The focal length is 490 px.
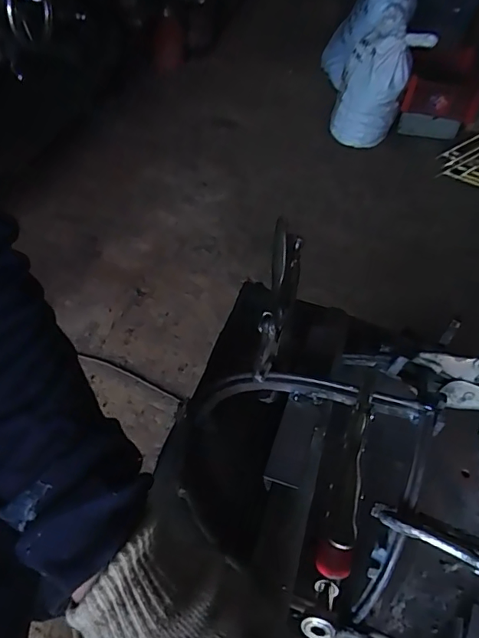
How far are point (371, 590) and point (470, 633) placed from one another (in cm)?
10.9

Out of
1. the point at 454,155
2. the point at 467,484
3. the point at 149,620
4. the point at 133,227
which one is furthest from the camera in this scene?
the point at 454,155

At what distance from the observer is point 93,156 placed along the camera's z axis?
2.077 m

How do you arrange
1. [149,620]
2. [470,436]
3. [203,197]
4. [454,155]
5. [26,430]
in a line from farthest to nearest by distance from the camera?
[454,155] → [203,197] → [470,436] → [26,430] → [149,620]

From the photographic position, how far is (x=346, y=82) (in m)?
2.268

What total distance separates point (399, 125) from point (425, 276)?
2.649ft

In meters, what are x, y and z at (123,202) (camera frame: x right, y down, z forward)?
(-0.469, -0.471, 2.034)

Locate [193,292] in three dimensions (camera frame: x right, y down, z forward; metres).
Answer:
(-0.154, -0.088, 1.663)

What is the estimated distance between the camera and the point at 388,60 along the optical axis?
210.2 cm

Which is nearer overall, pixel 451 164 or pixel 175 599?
pixel 175 599

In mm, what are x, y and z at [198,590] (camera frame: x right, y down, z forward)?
(-21, 138, 245)

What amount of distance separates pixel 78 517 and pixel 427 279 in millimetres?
2026

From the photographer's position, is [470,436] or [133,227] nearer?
[470,436]

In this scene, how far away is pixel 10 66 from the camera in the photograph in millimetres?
1535

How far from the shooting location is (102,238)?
1.785 metres

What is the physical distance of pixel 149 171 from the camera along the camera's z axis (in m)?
2.091

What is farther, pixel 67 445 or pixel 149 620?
pixel 67 445

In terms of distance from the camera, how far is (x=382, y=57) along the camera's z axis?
2.155 metres

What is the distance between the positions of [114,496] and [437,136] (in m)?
2.551

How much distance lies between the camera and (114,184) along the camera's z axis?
205.6 centimetres

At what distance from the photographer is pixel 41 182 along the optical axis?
1.918 meters

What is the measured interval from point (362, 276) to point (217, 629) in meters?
1.999

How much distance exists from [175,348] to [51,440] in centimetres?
127.7
